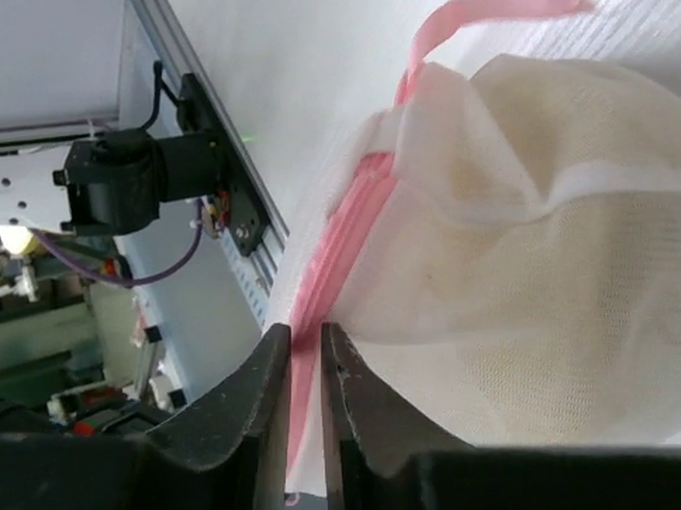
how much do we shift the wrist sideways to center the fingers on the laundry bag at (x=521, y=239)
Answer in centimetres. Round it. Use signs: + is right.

7

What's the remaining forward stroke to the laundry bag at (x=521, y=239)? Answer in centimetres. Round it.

4

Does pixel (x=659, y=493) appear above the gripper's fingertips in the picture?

no

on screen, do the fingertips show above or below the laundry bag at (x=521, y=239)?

below

